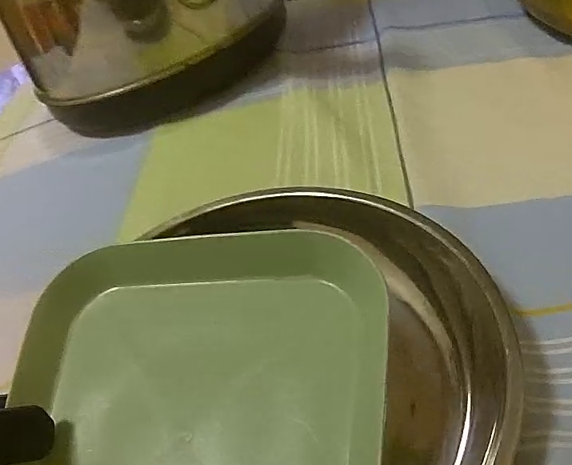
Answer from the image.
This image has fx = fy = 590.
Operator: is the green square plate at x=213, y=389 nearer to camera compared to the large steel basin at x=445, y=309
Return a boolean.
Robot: true
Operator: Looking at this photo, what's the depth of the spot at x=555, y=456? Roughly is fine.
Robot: 19 centimetres
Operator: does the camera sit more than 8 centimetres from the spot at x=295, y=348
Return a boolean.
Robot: true
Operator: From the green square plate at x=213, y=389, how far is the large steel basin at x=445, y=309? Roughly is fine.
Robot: 10 centimetres
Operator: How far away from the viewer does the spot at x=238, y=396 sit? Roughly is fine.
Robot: 18 centimetres
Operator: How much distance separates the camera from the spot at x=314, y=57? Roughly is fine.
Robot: 46 centimetres
